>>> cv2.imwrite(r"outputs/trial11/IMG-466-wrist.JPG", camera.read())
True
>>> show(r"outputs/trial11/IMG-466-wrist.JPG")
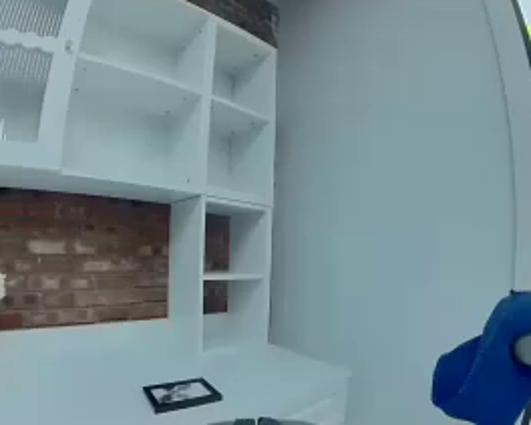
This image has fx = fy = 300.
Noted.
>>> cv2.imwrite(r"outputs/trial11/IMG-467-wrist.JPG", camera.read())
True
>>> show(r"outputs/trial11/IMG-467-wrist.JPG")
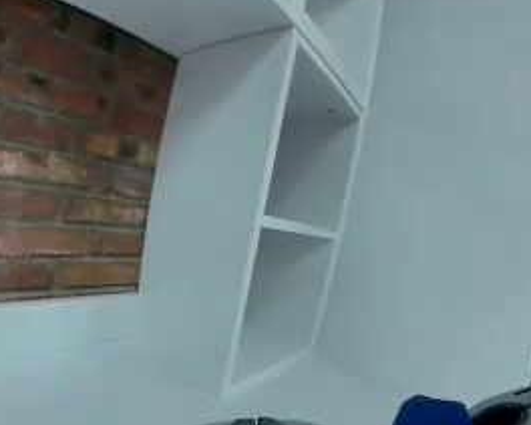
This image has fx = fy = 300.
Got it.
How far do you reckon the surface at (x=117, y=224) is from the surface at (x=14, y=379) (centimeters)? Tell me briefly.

My estimate is 32.3 cm.

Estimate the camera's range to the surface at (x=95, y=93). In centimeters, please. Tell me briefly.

I'd say 47.2 cm.

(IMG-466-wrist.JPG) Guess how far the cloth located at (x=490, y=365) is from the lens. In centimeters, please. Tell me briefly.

That's 20.7 cm.

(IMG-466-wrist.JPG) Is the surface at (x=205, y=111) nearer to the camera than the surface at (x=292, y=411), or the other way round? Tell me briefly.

Closer: the surface at (x=292, y=411)

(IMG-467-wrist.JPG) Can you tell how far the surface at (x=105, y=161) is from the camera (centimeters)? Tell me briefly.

I'd estimate 50.7 cm.

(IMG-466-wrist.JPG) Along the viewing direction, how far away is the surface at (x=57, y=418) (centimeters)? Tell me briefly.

That's 42.3 cm.

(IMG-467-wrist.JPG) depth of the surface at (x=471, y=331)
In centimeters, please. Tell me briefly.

About 55.9 cm from the camera.

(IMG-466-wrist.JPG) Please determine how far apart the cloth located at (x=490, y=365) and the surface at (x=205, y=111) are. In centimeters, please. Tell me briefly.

The distance is about 95.6 cm.

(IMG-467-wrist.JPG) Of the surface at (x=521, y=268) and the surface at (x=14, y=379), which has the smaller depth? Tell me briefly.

The surface at (x=14, y=379), I think.

